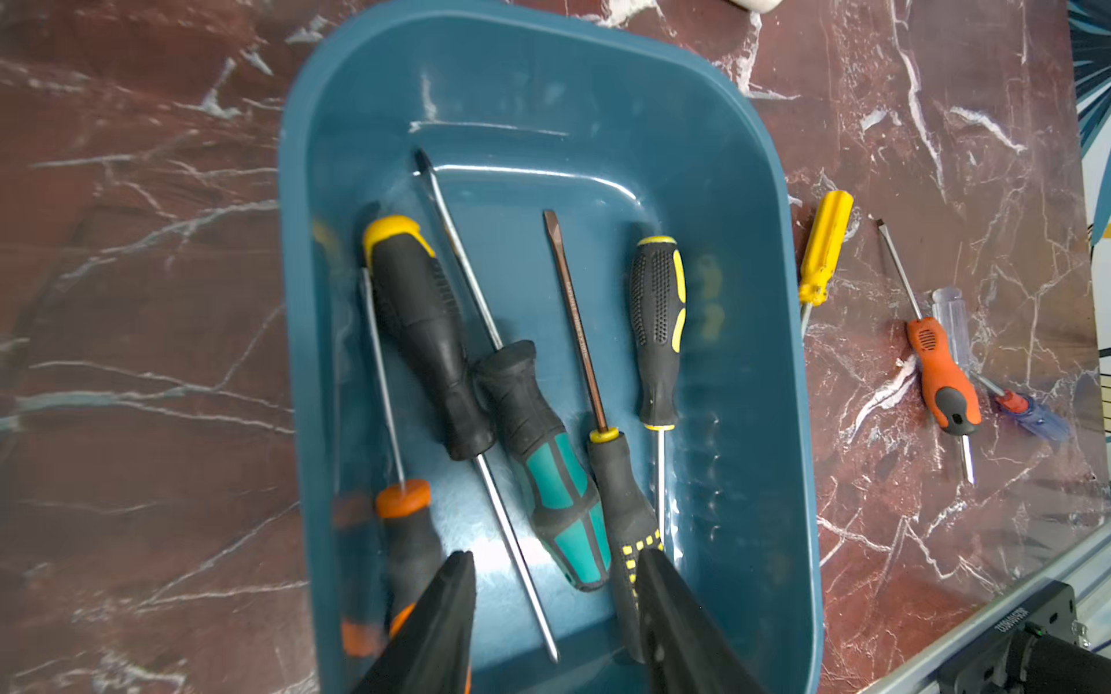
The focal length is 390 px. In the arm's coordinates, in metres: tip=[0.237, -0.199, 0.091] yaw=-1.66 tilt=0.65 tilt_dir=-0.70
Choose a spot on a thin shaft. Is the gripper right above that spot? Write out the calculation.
Thin shaft: pixel (550, 215)
Going straight down, the gripper lands at: (486, 487)
Error right in the picture ~ 0.028 m
Error up in the picture ~ 0.110 m
Picture right, in the arm's axes = (cos(yaw), sin(yaw)) = (cos(-1.66), sin(-1.66)) = (-0.089, -0.996)
Picture up, in the arm's axes = (-sin(yaw), cos(yaw)) = (0.996, -0.089)
Move = error right * picture right + error up * picture up = 0.028 * (-0.089, -0.996) + 0.110 * (0.996, -0.089) = (0.107, -0.038) m
Target = tip + move = (0.237, -0.199) + (0.107, -0.038) = (0.344, -0.237) m
Length of the move = sqrt(0.107**2 + (-0.038)**2) = 0.114 m
Lined up (within 0.02 m)? 0.114 >= 0.02, so no
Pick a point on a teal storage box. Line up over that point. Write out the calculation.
Teal storage box: pixel (561, 114)
Going straight down, the gripper lands at: (486, 487)
Error right in the picture ~ 0.021 m
Error up in the picture ~ 0.135 m
Picture right, in the arm's axes = (cos(yaw), sin(yaw)) = (cos(-1.66), sin(-1.66)) = (-0.089, -0.996)
Picture up, in the arm's axes = (-sin(yaw), cos(yaw)) = (0.996, -0.089)
Move = error right * picture right + error up * picture up = 0.021 * (-0.089, -0.996) + 0.135 * (0.996, -0.089) = (0.133, -0.033) m
Target = tip + move = (0.237, -0.199) + (0.133, -0.033) = (0.370, -0.232) m
Length of the move = sqrt(0.133**2 + (-0.033)**2) = 0.137 m
Lined up before moving (within 0.02 m)? 0.137 >= 0.02, so no
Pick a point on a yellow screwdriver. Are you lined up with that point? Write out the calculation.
Yellow screwdriver: pixel (835, 208)
Going straight down, the gripper lands at: (486, 487)
Error right in the picture ~ 0.211 m
Error up in the picture ~ 0.135 m
Picture right, in the arm's axes = (cos(yaw), sin(yaw)) = (cos(-1.66), sin(-1.66)) = (-0.089, -0.996)
Picture up, in the arm's axes = (-sin(yaw), cos(yaw)) = (0.996, -0.089)
Move = error right * picture right + error up * picture up = 0.211 * (-0.089, -0.996) + 0.135 * (0.996, -0.089) = (0.116, -0.222) m
Target = tip + move = (0.237, -0.199) + (0.116, -0.222) = (0.353, -0.421) m
Length of the move = sqrt(0.116**2 + (-0.222)**2) = 0.250 m
Lined up (within 0.02 m)? 0.250 >= 0.02, so no
